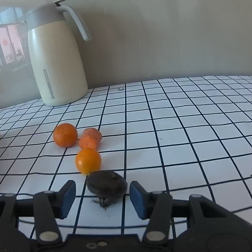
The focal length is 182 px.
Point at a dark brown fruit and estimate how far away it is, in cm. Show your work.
Pixel: (106, 187)
Opposite edges: (96, 171), (118, 200)
Size in the image = sqrt((118 - 96)**2 + (200 - 171)**2) = 36 px
Physical size ~ 3.7 cm
Distance = focal length * physical size / size in the image = 182 * 3.7 / 36 = 18.7 cm
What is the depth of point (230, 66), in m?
0.425
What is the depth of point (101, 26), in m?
0.430
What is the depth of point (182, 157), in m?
0.212
